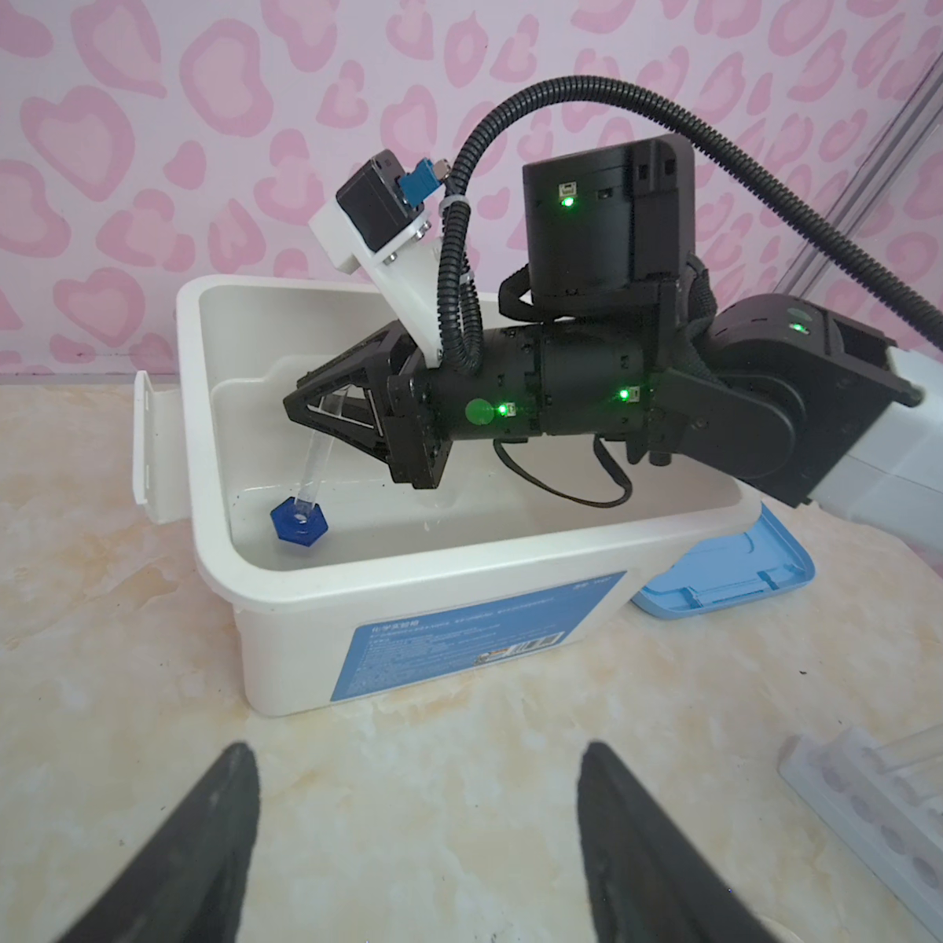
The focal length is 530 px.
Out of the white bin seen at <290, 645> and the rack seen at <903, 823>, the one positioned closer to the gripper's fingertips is the white bin.
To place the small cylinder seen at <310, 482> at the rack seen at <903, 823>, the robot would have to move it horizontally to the right in the image.
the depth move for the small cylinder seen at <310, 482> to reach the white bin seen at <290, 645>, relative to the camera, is closer
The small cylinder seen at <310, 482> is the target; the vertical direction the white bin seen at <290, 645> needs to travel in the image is up.
